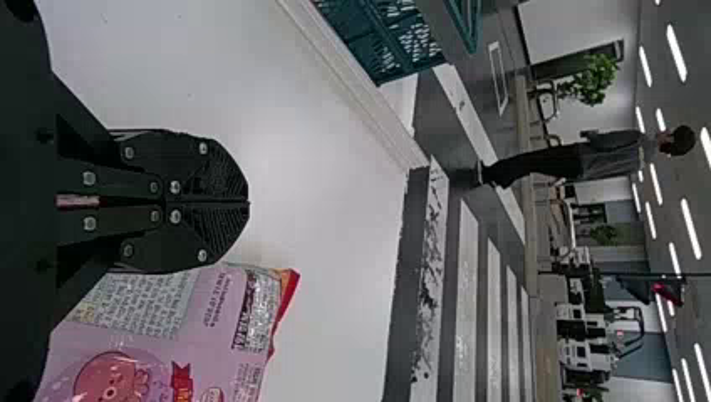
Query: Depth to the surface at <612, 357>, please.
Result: About 25.7ft
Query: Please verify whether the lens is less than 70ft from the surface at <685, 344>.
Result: Yes
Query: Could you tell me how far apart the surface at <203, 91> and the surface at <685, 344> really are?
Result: About 38.2ft
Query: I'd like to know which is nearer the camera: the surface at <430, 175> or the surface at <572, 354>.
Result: The surface at <430, 175>
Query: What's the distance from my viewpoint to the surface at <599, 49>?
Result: About 26.1ft
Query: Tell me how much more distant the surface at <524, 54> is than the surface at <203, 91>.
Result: About 26.9ft
